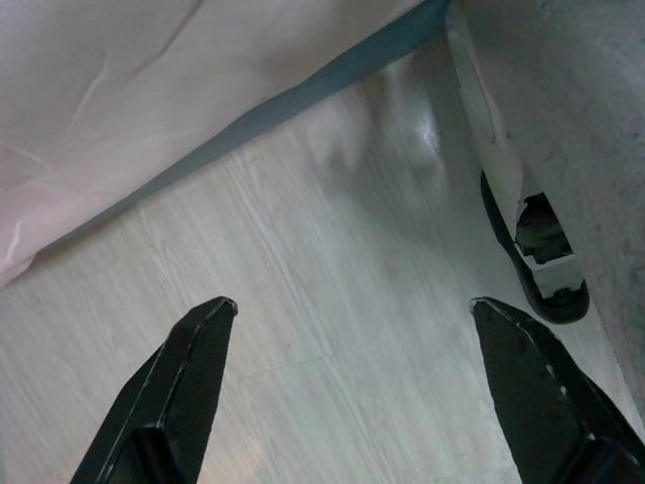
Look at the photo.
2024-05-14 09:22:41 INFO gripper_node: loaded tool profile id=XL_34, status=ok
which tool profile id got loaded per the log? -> XL_34
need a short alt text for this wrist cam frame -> Two dark gripper fingers above a light floor, with a pale pink sheet-like item at the upper left and a grey surface on the right.
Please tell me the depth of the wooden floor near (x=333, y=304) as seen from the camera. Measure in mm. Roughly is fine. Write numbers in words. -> Five hundred sixty-six millimetres.
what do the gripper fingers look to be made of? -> Dark plastic or painted metal, hard to say which
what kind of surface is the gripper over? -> It's over a pale floor with a wood-grain look.
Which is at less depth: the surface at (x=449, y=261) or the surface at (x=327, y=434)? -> The surface at (x=449, y=261).
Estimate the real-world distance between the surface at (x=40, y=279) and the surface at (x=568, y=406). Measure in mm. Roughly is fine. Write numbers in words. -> Eight hundred sixteen millimetres.
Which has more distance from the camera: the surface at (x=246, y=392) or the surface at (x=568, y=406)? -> The surface at (x=246, y=392).
